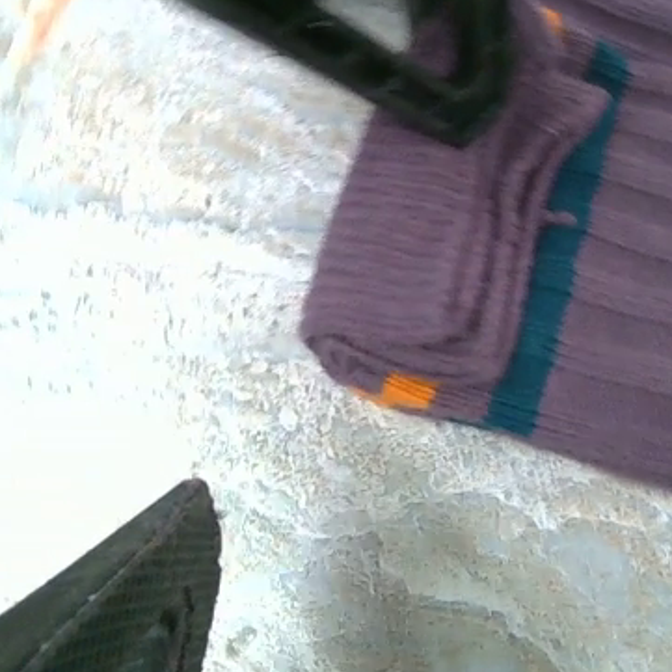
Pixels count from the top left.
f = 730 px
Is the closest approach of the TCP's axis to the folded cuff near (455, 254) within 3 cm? Yes
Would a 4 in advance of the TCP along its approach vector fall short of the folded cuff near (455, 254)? No
